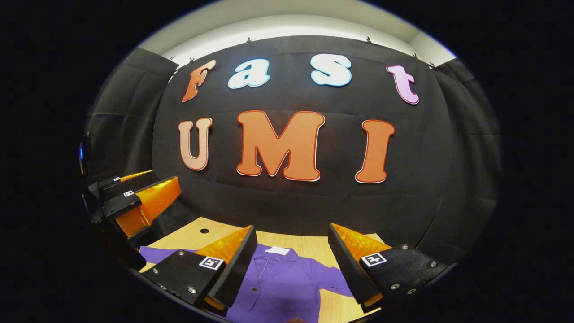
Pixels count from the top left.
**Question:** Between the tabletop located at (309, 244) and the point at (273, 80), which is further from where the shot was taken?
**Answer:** The tabletop located at (309, 244).

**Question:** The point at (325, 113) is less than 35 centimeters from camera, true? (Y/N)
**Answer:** N.

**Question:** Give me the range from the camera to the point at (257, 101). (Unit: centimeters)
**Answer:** ~52.6 centimeters.

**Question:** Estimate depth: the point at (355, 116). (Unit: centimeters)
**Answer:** ~47.5 centimeters.

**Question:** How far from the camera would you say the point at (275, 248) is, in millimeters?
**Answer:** ~552 millimeters.

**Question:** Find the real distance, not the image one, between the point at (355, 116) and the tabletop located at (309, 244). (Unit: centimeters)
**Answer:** ~68.0 centimeters.

